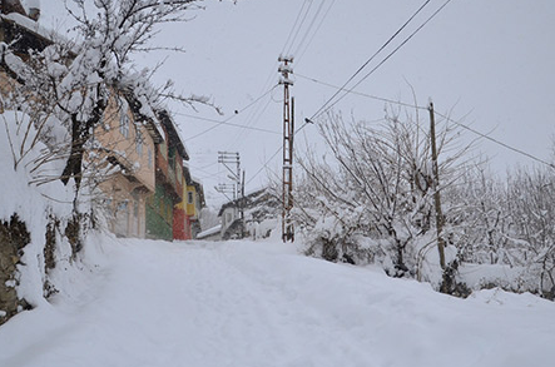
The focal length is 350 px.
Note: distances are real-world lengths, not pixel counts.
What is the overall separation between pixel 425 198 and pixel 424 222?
0.90 meters

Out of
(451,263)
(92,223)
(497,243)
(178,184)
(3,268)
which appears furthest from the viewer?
(178,184)

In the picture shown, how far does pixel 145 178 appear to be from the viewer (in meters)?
17.6

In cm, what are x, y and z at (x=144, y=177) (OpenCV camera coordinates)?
(-654, -33, 1731)

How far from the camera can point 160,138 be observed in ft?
63.9

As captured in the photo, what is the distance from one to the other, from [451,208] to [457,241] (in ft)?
2.94

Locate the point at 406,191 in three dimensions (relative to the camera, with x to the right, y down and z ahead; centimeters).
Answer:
(338, 19, 915)

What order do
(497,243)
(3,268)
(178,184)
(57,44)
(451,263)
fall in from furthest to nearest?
(178,184)
(497,243)
(451,263)
(57,44)
(3,268)

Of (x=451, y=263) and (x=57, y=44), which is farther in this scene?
(x=451, y=263)

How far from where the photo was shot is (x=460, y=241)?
34.2 ft

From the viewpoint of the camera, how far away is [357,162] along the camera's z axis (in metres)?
9.60

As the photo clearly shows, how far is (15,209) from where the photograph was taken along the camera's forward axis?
3.89m

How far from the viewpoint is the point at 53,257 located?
4880mm

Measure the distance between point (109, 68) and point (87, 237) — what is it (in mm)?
3539

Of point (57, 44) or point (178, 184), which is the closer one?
point (57, 44)

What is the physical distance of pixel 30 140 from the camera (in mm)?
4497

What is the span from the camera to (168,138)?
25.6 metres

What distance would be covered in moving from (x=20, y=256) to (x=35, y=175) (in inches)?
38.6

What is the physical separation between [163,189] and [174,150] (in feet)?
11.5

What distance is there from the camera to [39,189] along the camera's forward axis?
4.49 metres

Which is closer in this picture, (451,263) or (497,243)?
(451,263)

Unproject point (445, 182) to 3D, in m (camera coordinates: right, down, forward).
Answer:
(4.77, -0.05, 9.92)

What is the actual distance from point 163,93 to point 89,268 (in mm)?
3589
